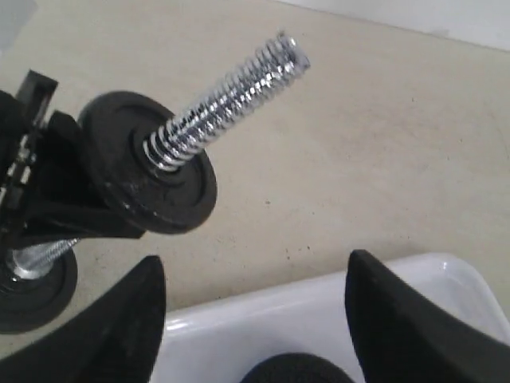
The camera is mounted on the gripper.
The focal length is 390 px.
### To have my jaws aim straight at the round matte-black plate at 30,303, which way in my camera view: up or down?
Down

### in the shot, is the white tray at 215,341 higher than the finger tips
Nope

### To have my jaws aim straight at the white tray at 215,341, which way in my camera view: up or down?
Down

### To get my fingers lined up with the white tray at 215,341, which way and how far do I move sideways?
Left by 0.028 metres

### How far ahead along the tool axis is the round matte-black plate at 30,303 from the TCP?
0.131 metres

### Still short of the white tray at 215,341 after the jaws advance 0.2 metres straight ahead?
Nope

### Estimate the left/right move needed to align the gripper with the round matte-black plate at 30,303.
Left by 0.157 metres

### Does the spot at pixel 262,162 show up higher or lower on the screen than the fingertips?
Higher

